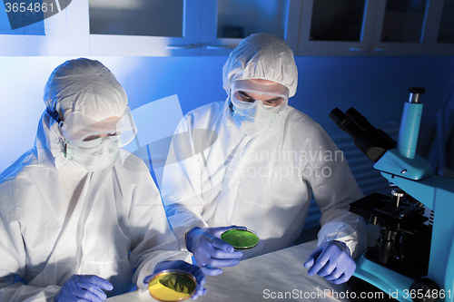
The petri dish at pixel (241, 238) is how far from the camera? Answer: about 119.0 cm
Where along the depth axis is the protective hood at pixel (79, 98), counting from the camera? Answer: about 107.6 cm
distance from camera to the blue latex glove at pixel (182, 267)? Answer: about 111.7 cm
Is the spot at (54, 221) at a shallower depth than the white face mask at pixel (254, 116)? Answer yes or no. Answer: yes
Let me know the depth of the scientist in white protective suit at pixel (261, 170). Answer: about 143.1 cm
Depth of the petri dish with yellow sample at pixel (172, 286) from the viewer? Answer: about 101.6 cm
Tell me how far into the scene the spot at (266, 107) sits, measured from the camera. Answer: about 134.8 cm
